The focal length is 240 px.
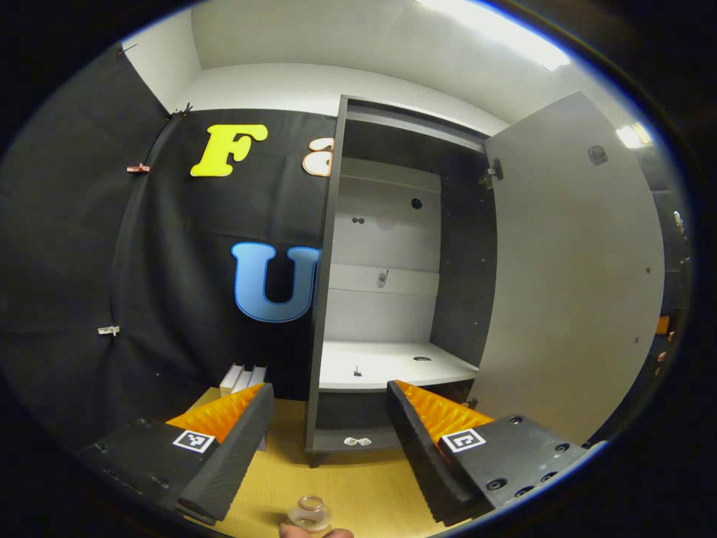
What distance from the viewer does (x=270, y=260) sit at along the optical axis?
2.650ft

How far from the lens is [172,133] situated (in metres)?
0.67

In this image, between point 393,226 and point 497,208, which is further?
point 393,226

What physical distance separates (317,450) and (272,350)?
0.50m

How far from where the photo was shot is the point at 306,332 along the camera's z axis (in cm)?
82.4

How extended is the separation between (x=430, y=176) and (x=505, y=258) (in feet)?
1.54

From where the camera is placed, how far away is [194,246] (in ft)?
2.42

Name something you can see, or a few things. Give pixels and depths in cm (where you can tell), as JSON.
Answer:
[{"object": "dark cabinet", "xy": [376, 299], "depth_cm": 71.3}, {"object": "clear bottle", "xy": [309, 514]}]

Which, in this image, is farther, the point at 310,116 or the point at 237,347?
the point at 310,116

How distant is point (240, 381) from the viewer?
48.1 cm

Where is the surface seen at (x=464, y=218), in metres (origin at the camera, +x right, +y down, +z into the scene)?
(0.308, -0.162, 0.624)

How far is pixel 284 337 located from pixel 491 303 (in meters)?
0.69

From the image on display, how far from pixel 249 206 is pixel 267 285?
348 millimetres

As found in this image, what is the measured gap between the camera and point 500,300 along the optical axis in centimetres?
44.7

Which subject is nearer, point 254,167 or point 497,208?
point 497,208

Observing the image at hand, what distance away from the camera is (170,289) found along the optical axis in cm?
69.5

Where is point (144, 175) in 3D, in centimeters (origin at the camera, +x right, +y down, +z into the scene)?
(-88.1, -46.7, 62.6)

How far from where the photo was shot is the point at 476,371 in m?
0.46
